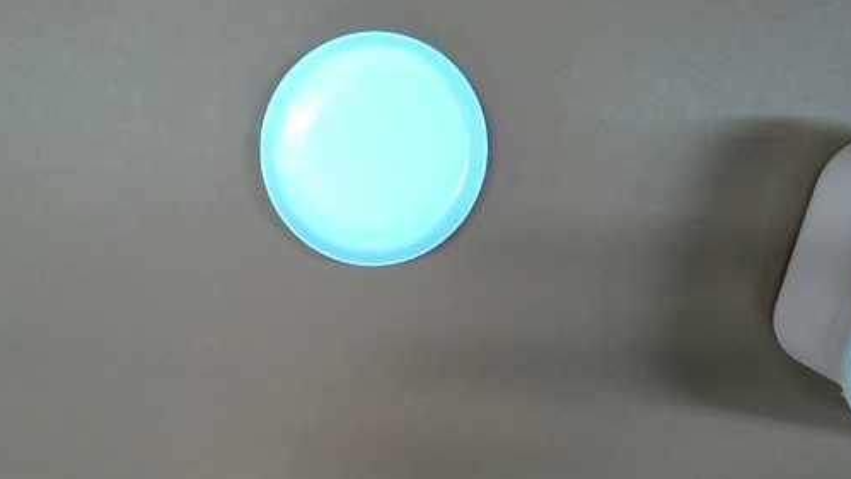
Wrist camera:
In terms of width, is the empty light-blue plate seen at (372, 149) smaller than 14 centimetres? Answer yes or no.
No
Someone wants to drag the empty light-blue plate seen at (372, 149) to the white lidded box seen at (841, 280). Do they drag it right or left in the picture?
right
To reach the empty light-blue plate seen at (372, 149), which vertical direction in the picture must the white lidded box seen at (841, 280) travel?
up
